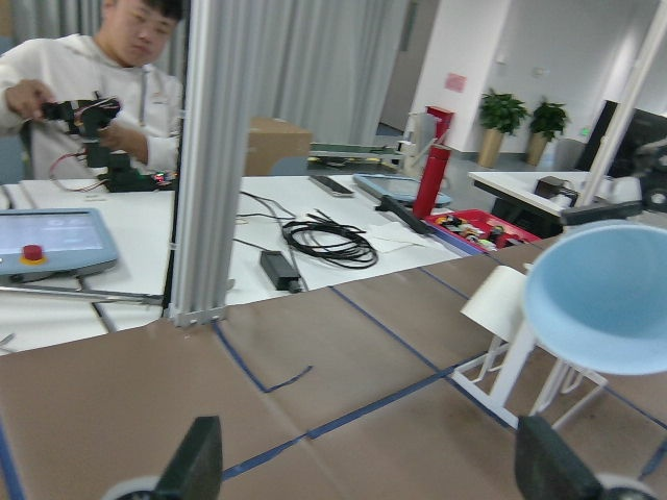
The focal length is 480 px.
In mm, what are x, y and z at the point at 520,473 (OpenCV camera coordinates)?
(55, 66, 143)

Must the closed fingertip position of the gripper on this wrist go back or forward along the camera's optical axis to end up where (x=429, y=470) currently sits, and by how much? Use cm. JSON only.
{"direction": "forward", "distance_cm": 34.7}

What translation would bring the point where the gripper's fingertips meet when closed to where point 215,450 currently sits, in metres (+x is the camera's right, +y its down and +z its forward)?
(-0.047, -0.001, -0.023)

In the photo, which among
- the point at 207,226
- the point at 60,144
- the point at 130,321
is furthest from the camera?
the point at 60,144

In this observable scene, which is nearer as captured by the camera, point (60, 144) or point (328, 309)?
point (328, 309)

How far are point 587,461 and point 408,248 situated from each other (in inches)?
28.58

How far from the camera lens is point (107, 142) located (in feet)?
4.179

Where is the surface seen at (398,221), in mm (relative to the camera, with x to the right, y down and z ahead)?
(181, -89, 1402)

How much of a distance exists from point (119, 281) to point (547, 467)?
0.796 meters

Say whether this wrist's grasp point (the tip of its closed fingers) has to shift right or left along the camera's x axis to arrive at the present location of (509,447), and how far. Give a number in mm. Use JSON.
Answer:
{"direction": "right", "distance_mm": 191}

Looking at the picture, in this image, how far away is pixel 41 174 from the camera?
1.206 metres

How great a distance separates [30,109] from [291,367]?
96.8cm

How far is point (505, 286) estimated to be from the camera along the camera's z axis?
2.010 ft

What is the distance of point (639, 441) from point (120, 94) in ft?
4.849

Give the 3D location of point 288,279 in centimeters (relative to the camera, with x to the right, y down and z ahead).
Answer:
(-8.9, 5.2, 90.0)

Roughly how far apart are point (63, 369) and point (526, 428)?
1.669 feet

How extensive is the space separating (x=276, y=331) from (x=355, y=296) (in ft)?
0.612

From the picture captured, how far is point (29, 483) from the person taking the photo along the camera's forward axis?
1.284ft

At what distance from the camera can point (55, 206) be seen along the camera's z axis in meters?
0.988

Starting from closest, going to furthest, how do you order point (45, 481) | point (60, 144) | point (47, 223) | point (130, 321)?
point (45, 481) < point (130, 321) < point (47, 223) < point (60, 144)

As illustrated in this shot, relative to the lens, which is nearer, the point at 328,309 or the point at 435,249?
the point at 328,309

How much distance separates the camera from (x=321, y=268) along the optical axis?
1.028 metres

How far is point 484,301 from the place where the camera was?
619mm

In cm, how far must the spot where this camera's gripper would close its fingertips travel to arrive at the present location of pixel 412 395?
47.3

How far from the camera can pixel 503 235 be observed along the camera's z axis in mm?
1448

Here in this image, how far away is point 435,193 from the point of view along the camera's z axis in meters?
1.440

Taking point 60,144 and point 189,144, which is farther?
point 60,144
